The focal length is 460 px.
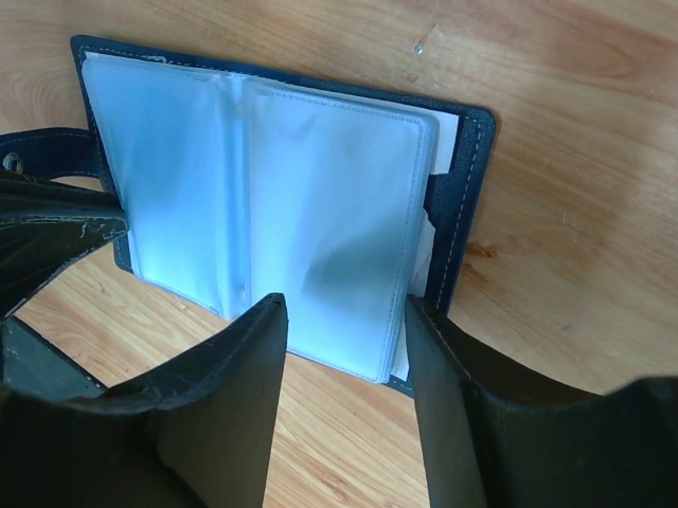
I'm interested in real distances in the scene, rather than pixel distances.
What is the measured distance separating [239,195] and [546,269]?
103 mm

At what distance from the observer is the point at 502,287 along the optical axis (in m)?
0.14

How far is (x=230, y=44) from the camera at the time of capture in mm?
147

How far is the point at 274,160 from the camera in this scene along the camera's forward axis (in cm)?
14.7

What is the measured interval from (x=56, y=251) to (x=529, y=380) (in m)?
0.18

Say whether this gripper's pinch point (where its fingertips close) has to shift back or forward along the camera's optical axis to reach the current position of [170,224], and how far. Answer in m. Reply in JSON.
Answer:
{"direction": "forward", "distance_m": 0.035}

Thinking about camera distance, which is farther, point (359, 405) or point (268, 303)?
point (359, 405)

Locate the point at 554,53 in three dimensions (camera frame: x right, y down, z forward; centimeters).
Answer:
(5.1, -4.8, 10.6)

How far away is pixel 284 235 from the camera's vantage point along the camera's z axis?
15.7cm

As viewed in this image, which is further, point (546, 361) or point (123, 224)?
point (123, 224)

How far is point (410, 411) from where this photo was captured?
0.571 feet

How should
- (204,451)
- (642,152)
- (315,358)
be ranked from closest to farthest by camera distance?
(204,451) < (642,152) < (315,358)

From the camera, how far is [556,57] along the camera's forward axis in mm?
106

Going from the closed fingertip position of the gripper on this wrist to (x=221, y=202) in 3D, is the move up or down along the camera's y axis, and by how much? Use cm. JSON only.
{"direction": "up", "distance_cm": 3.6}

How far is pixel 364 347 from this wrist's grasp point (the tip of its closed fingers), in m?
0.02

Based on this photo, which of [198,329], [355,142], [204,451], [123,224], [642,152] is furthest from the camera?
[198,329]

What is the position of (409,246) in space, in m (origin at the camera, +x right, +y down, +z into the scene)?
(0.021, -0.002, 0.137)

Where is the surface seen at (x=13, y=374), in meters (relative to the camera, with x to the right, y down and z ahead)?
(-0.240, 0.089, 0.338)

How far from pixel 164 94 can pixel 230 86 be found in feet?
0.10

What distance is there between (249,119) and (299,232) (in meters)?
0.04

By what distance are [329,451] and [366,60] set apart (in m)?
0.17

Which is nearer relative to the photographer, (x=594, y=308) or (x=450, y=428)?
(x=450, y=428)

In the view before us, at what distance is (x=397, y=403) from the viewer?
6.93 inches

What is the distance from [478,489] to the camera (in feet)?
0.23

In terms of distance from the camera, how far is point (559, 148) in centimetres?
11.4

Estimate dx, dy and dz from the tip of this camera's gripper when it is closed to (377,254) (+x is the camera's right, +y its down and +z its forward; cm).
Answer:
(1.5, -1.7, -0.7)

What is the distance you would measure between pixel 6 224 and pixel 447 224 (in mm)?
145
